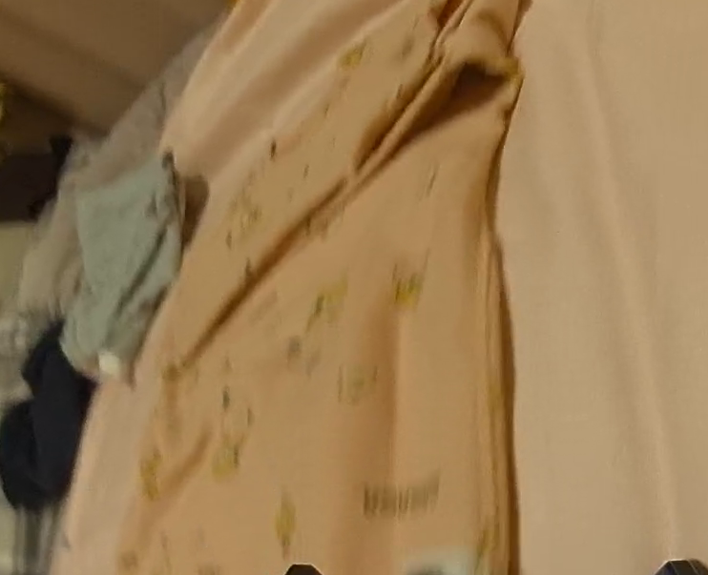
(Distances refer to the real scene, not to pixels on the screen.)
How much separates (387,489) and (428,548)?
0.089 feet

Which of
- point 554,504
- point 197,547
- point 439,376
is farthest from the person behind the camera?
point 197,547

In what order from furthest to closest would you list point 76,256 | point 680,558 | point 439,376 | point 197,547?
point 76,256
point 197,547
point 439,376
point 680,558

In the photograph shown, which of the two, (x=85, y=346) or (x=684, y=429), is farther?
(x=85, y=346)

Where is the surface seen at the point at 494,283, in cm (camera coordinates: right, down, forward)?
(4.0, -0.1, 16.4)

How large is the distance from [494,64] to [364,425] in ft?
0.472

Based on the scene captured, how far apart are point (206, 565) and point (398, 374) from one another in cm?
14.1

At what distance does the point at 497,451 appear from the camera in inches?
5.26

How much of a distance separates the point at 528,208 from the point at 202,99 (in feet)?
1.736

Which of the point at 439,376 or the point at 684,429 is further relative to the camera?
the point at 439,376

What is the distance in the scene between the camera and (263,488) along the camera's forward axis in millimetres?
225

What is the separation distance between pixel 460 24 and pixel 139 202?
20.61 inches

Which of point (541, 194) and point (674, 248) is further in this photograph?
point (541, 194)

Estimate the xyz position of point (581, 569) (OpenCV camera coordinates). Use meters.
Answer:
(0.044, 0.056, 0.101)

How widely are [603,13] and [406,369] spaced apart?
0.152 metres

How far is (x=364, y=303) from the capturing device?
218 millimetres

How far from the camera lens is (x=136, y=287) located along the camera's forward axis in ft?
2.092

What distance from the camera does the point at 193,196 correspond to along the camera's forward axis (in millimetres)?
668

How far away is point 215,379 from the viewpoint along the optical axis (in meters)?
0.337

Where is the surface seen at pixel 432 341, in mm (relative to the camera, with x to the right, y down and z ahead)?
(23, 16, 172)

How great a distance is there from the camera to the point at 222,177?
0.641 metres

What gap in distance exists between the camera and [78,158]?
52.26 inches

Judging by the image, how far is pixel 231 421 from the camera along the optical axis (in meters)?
0.282
